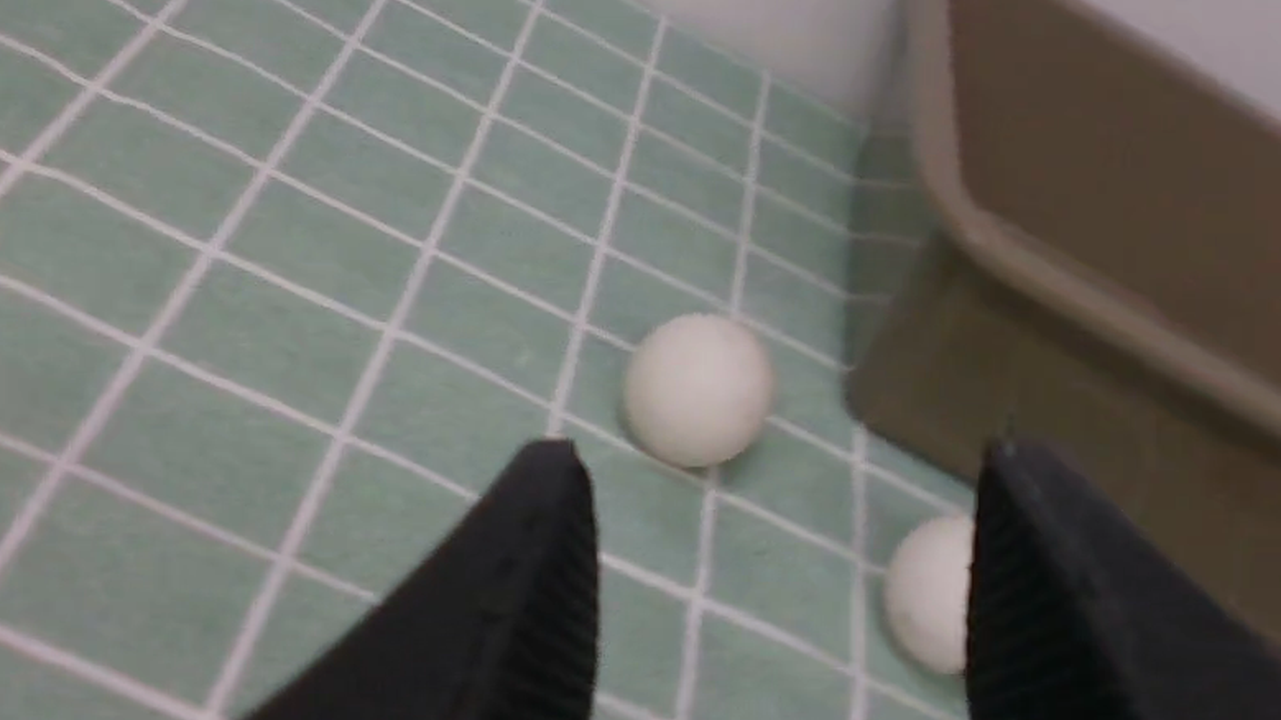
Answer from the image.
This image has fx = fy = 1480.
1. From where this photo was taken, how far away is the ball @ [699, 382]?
38.3 centimeters
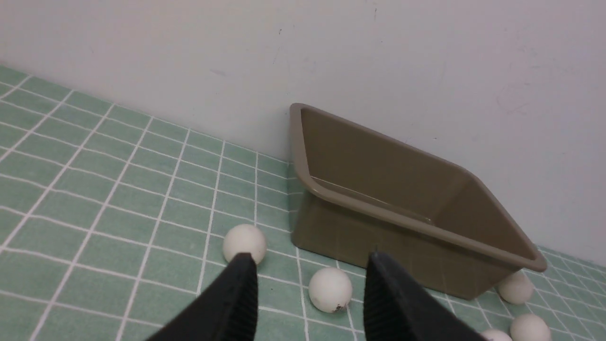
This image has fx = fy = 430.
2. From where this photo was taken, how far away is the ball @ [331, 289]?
38.3 centimeters
